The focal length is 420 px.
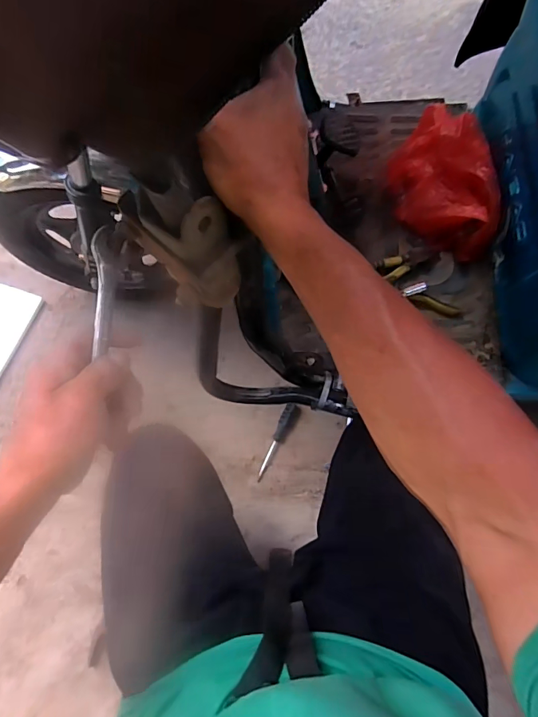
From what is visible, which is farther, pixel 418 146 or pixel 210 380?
pixel 418 146

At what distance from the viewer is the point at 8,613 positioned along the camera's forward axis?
2.615 feet

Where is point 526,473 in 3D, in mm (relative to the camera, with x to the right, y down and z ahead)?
(144, 64, 234)

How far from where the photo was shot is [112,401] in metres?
0.32

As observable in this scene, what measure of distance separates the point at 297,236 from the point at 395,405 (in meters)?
0.13

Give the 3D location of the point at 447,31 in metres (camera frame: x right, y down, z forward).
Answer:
(0.616, -1.130, 1.450)

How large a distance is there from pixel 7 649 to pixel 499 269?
1.12m

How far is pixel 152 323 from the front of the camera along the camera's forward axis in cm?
122.6

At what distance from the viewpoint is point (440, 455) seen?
255 millimetres

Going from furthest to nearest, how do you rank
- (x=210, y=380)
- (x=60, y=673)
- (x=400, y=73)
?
(x=400, y=73), (x=60, y=673), (x=210, y=380)

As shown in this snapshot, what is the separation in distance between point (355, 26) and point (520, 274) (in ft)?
4.08

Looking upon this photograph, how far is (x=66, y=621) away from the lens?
79.1 centimetres

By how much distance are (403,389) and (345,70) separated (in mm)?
1471

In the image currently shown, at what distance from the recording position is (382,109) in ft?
3.05

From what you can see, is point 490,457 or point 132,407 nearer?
point 490,457

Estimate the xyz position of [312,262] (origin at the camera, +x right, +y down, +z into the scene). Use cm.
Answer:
(2.9, -6.5, 28.1)

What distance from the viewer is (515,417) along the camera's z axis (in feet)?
0.81

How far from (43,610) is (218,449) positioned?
1.491 feet

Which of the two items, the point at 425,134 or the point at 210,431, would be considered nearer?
the point at 425,134

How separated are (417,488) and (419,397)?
0.204ft

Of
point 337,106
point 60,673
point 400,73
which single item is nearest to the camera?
point 60,673

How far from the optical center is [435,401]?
253mm

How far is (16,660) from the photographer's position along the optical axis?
764mm
